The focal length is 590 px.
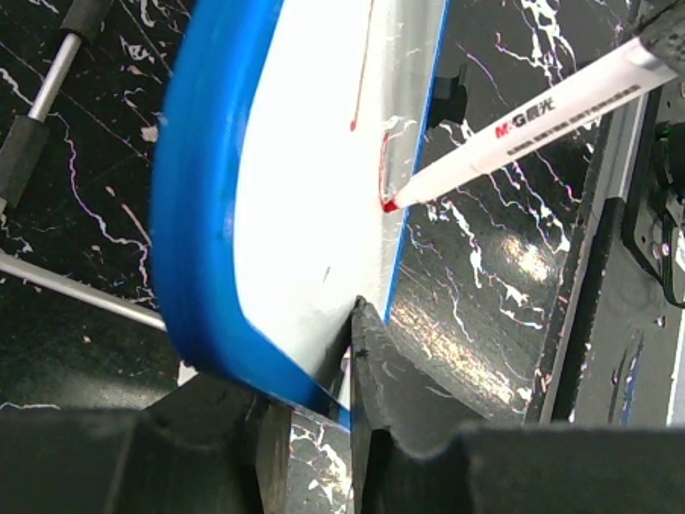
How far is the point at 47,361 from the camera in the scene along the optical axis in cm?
18.2

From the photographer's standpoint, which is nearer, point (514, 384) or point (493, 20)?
point (514, 384)

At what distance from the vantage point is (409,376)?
101mm

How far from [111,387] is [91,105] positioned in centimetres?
9.6

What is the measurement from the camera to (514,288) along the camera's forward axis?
346 millimetres

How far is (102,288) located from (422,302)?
0.511 ft

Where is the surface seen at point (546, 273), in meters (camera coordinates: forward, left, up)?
(0.370, -0.126, -0.010)

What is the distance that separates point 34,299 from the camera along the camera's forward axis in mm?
181

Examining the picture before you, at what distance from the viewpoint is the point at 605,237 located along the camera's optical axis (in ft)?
1.381

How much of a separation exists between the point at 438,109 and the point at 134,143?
0.146 m

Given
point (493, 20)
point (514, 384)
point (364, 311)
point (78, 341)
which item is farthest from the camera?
point (493, 20)

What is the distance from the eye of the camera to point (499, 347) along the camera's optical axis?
33.1 centimetres

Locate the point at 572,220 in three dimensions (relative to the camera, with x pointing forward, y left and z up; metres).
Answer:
(0.398, -0.153, 0.024)

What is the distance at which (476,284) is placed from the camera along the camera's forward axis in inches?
12.75

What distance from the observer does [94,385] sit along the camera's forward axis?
0.190 m

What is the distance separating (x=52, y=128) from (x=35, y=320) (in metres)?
0.062

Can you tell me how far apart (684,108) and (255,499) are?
1.794 ft

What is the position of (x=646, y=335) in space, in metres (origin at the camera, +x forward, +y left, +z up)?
(0.442, -0.224, -0.058)

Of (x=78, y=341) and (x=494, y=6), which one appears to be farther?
(x=494, y=6)

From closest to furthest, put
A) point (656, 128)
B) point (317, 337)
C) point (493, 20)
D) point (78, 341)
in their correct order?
point (317, 337) → point (78, 341) → point (493, 20) → point (656, 128)

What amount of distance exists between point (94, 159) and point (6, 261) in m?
0.044

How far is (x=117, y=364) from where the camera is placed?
7.71 inches
